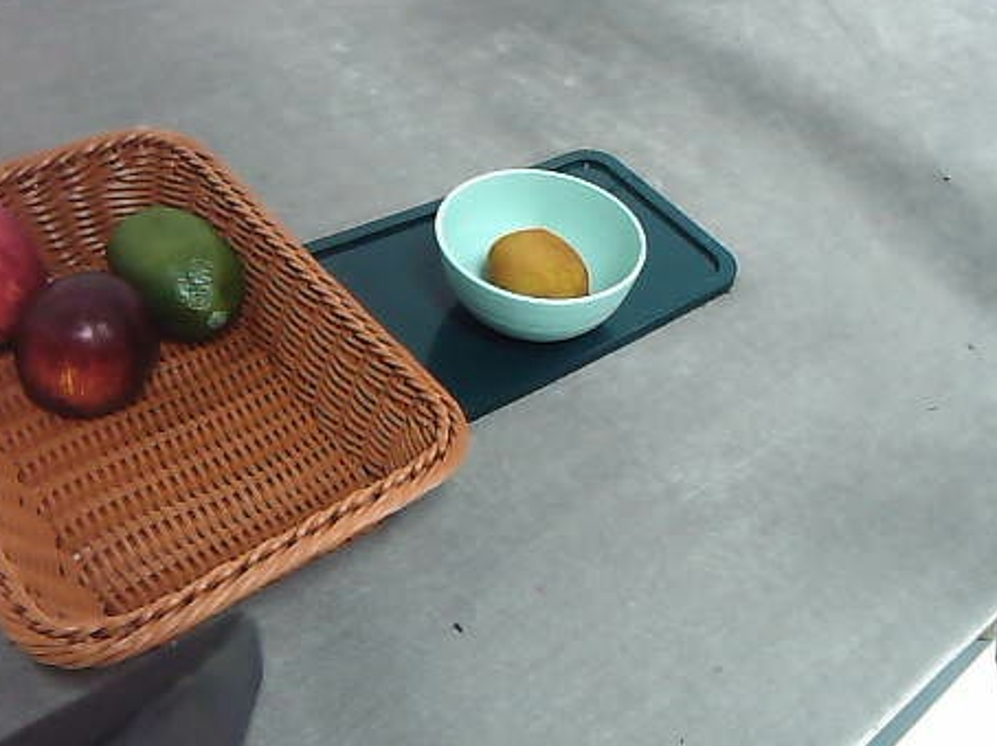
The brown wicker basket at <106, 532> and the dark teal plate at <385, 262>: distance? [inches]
Around 9.3 inches.

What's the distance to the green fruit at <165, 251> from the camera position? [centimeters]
Maybe 49.6 centimeters.

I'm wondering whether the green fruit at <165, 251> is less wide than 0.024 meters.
no

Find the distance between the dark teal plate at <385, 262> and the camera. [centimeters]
I'd estimate 61.3 centimeters.

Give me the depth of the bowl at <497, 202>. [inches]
About 24.0 inches from the camera.

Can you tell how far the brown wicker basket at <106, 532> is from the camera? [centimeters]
Depth: 44.5 centimeters.

